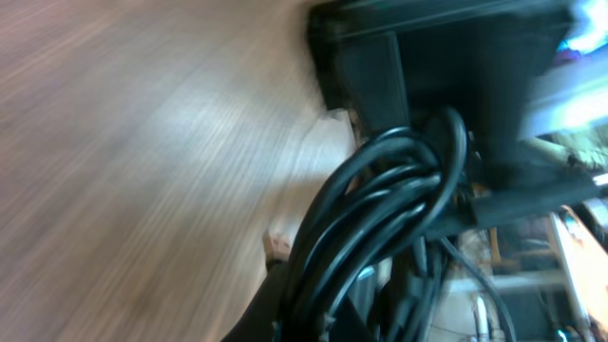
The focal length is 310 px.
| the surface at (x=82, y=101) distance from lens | 257 mm |
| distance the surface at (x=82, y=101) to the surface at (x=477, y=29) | 291 mm |
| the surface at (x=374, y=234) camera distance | 86 mm |
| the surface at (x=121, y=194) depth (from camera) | 253 mm |
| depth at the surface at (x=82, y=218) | 230 mm |
